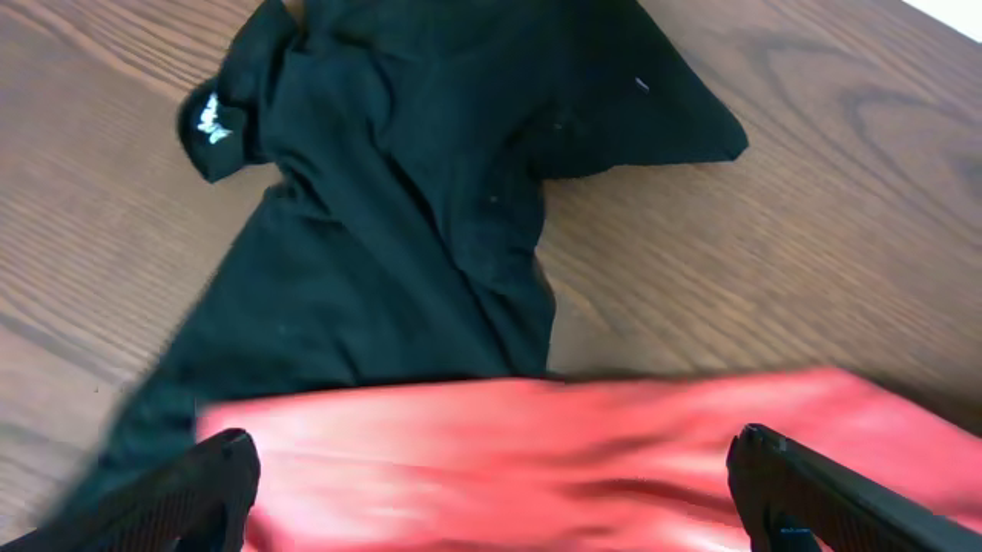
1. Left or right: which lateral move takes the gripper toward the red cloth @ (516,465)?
right
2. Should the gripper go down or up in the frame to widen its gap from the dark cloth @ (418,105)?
down
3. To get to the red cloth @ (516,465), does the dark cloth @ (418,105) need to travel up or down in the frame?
down
